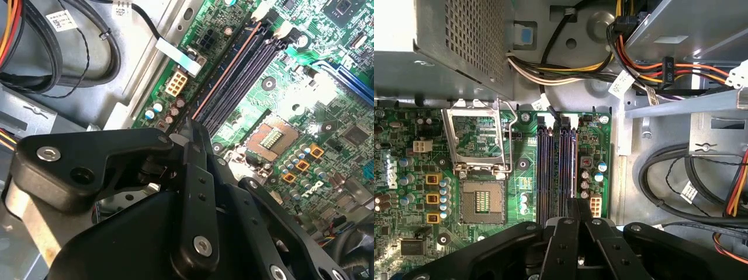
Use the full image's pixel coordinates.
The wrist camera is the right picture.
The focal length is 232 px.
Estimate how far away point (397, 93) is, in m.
0.18
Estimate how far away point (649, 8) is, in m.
0.13
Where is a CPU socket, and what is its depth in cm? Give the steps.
Position in the image: (482, 201)
Edges: (460, 202), (503, 202)
Size in pixels = 503 - 460 = 43 px
Physical size ≈ 4.1 cm
Depth = focal length * physical size / size in pixels = 232 * 4.1 / 43 = 22.1 cm
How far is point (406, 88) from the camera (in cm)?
14.7
